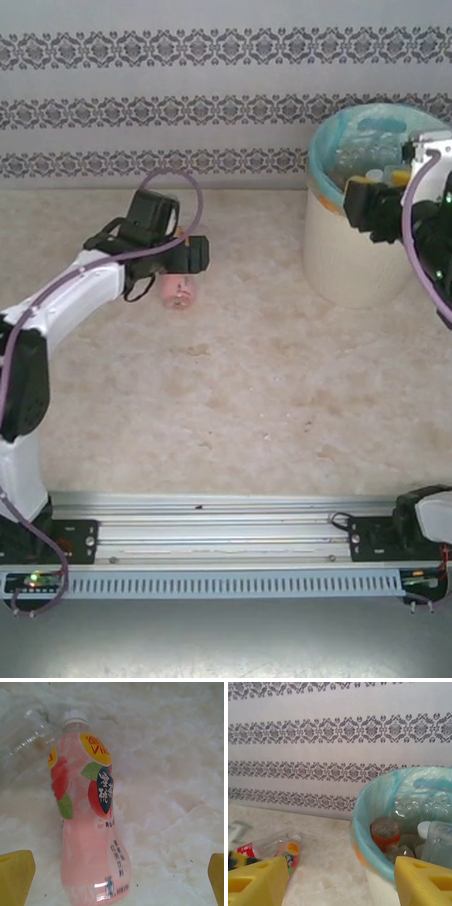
hand lined up w/ the pink bottle at (90, 834) to within 0.93 inches? Format: JSON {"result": false}
How far forward along the gripper's axis does the pink bottle at (90, 834) sit relative to the gripper's fingertips, in inches? Format: JSON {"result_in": 2.6}
